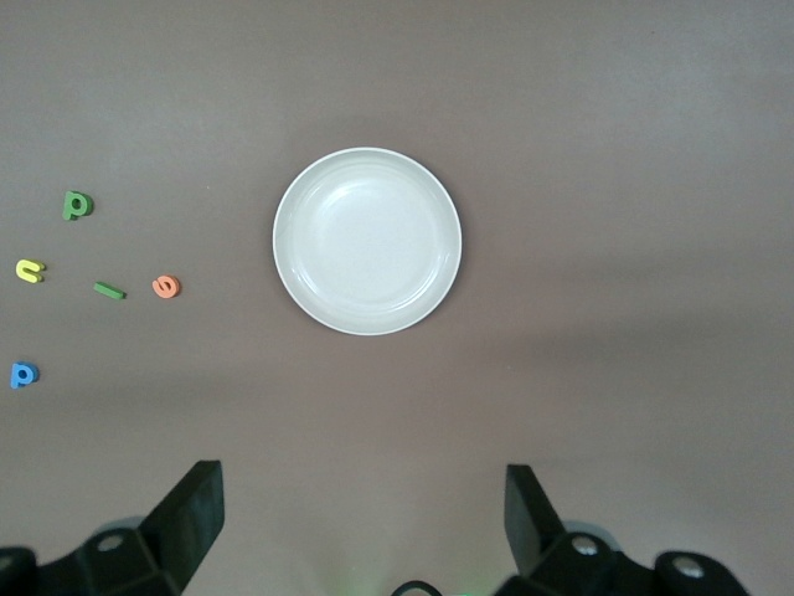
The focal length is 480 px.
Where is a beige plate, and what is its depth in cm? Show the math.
Location: (367, 241)
Edges: (273, 242), (462, 242)
Size in pixels = 462 − 273 = 189 px
Physical size ≈ 19.8 cm
Distance from the camera = focal length × physical size / size in pixels = 480 × 19.8 / 189 = 50.3 cm
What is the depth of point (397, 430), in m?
0.575
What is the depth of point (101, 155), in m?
0.508
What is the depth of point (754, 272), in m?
0.517
